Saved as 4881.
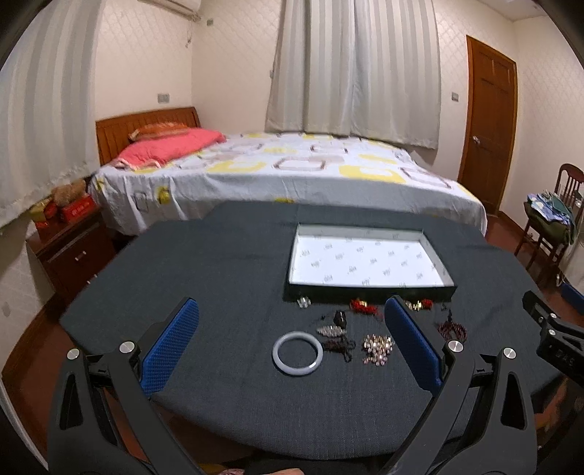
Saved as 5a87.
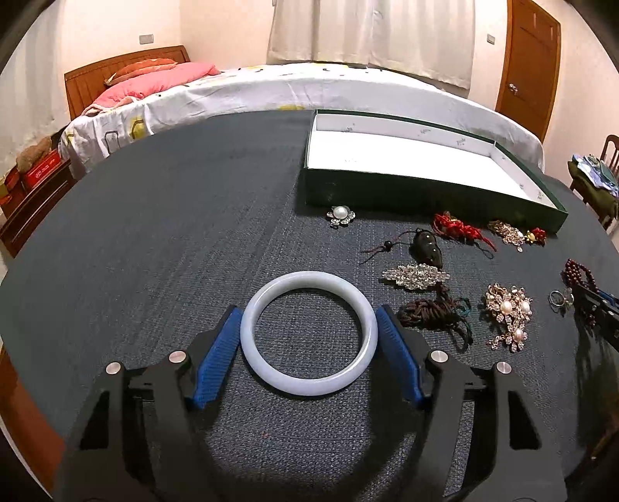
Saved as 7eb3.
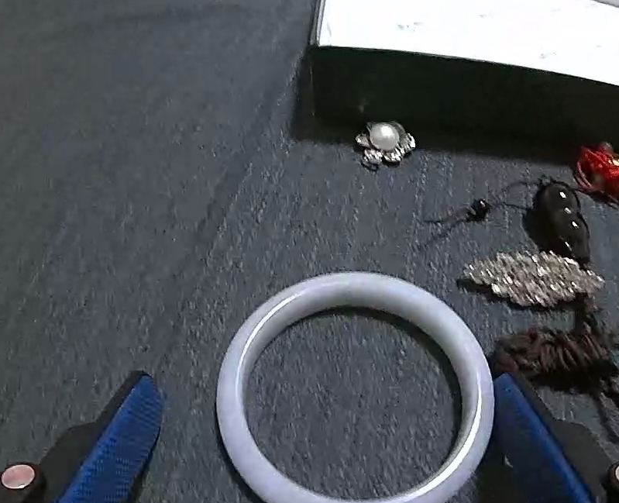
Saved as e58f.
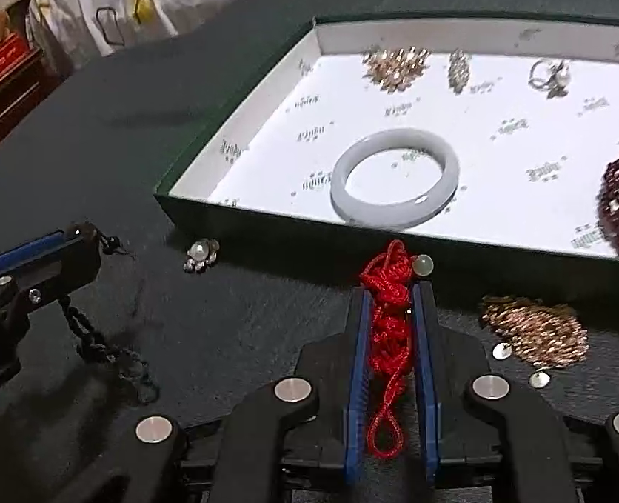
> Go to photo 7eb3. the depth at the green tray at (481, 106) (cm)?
16.5 centimeters.
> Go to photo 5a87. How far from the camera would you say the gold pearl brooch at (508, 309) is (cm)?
10.9 centimeters.
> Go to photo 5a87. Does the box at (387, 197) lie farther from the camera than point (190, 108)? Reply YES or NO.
NO.
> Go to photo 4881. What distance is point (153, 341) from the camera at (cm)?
7.0 centimeters.
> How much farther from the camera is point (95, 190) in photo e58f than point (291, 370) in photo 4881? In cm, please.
7.6 centimeters.
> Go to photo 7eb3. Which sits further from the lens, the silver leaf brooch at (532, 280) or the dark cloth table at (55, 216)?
The dark cloth table.
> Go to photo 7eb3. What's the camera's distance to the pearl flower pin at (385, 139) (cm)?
17.0 centimeters.
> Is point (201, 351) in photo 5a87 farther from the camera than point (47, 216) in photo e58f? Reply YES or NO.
NO.
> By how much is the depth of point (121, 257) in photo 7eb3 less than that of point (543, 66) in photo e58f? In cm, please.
12.0 centimeters.
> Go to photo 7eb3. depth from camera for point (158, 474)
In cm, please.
10.6 centimeters.
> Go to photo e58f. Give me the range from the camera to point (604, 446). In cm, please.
5.8 centimeters.
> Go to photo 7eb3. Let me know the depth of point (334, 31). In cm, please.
23.3 centimeters.
